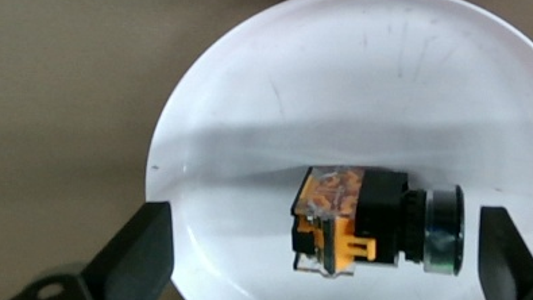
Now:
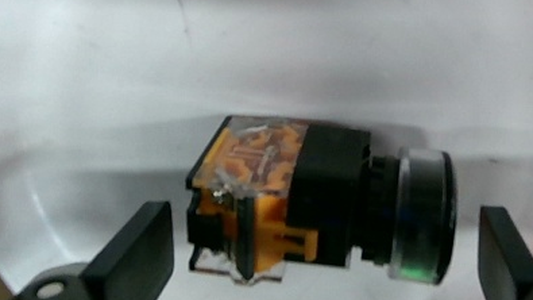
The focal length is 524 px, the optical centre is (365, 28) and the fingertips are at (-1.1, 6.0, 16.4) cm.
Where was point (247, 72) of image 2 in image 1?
[321, 137]
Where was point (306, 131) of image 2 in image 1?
[364, 174]
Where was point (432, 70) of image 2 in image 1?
[447, 129]
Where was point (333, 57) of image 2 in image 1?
[378, 123]
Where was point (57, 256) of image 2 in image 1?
[202, 263]
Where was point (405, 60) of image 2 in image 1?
[427, 122]
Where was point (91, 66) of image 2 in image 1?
[222, 138]
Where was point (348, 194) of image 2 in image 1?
[393, 215]
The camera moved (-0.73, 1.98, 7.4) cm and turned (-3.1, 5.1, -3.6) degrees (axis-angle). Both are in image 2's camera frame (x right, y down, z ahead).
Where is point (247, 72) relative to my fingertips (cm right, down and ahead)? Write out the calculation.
In image 1: (321, 137)
Lens distortion: small
With the camera's turn undone = (321, 137) rotated by (3.1, -5.1, 3.6) degrees = (268, 104)
Parallax in y = 104 - 72 = 32 px
Pixels from centre = 104 - 28 = 76 px
Depth = (focal length * move down - pixels from centre * move ahead) / parallax = (524 * 1.98 - 76 * 7.4) / 32 = (1037.52 - 562.4) / 32 = 475.12 / 32 = 14.8 cm
Right of the camera = (x - centre x) * depth / focal length = (247 - 365) * 14.8 / 524 = -3.3 cm
Down from the camera = (y - centre y) * depth / focal length = (72 - 28) * 14.8 / 524 = 1.2 cm
Offset = (right, down, depth) - fingertips = (-3.3, 1.2, 14.8) - (-1.1, 6.0, 16.4) = (-2.2, -4.8, -1.6) cm
Between the fingers? no
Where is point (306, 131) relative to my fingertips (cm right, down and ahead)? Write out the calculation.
In image 1: (364, 174)
Lens distortion: small
With the camera's turn undone = (364, 174) rotated by (3.1, -5.1, 3.6) degrees = (309, 143)
Parallax in y = 143 - 131 = 12 px
Pixels from centre = 143 - 28 = 115 px
Depth = (focal length * move down - pixels from centre * move ahead) / parallax = (524 * 1.98 - 115 * 7.4) / 12 = (1037.52 - 851) / 12 = 186.52 / 12 = 15.5 cm
Right of the camera = (x - centre x) * depth / focal length = (306 - 365) * 15.5 / 524 = -1.7 cm
Down from the camera = (y - centre y) * depth / focal length = (131 - 28) * 15.5 / 524 = 3.0 cm
Offset = (right, down, depth) - fingertips = (-1.7, 3.0, 15.5) - (-1.1, 6.0, 16.4) = (-0.6, -3.0, -0.9) cm
Between the fingers? no
